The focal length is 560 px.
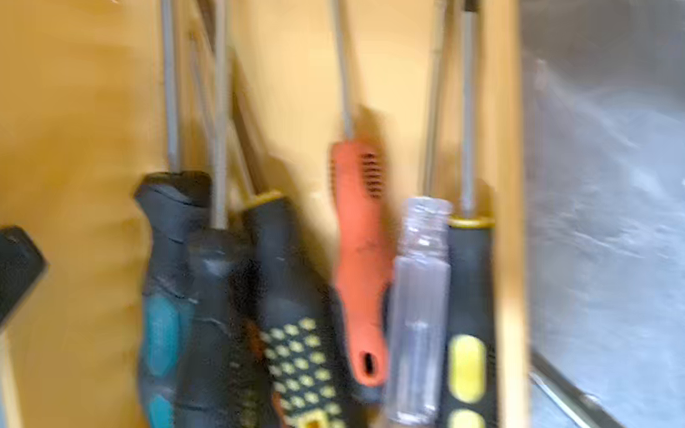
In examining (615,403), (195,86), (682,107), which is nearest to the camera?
(682,107)

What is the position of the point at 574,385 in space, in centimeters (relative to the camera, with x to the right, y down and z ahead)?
(8.1, 5.5, 18.9)

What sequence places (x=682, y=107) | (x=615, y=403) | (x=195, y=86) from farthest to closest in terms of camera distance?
(x=195, y=86), (x=615, y=403), (x=682, y=107)

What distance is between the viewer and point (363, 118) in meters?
0.197

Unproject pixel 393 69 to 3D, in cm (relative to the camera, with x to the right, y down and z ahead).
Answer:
(1.9, -4.6, 18.9)

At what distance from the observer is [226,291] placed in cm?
19.2

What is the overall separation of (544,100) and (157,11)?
14.6 centimetres

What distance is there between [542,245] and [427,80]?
0.064 meters

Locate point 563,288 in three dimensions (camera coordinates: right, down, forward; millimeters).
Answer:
(75, 23, 185)

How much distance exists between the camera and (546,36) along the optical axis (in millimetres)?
171

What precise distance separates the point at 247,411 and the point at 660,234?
5.72 inches

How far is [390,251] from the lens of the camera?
0.191 meters

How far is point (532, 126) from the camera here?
178 millimetres

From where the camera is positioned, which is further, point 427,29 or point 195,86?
point 195,86

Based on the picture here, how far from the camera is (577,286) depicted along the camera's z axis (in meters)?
0.183

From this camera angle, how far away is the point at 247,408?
19.5cm

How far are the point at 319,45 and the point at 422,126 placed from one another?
46mm

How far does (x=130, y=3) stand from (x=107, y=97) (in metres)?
0.036

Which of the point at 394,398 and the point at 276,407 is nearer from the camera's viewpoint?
the point at 394,398

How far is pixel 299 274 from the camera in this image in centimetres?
19.8

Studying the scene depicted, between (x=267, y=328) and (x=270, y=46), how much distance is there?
9.4cm

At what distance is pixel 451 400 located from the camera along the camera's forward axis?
175 millimetres

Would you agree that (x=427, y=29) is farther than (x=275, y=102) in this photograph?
No
